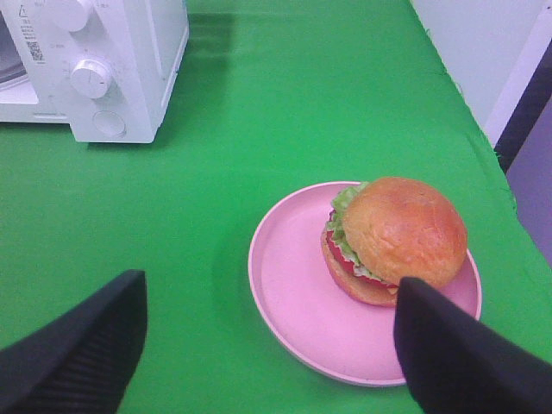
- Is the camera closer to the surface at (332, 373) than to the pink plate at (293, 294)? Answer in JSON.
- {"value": true}
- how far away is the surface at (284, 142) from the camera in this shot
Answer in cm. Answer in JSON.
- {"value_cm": 54}
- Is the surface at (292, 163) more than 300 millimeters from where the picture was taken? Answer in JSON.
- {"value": true}
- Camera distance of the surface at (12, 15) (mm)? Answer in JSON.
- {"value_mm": 411}
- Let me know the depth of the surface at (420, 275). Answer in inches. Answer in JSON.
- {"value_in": 13}
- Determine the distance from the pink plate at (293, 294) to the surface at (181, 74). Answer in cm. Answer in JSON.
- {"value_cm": 41}
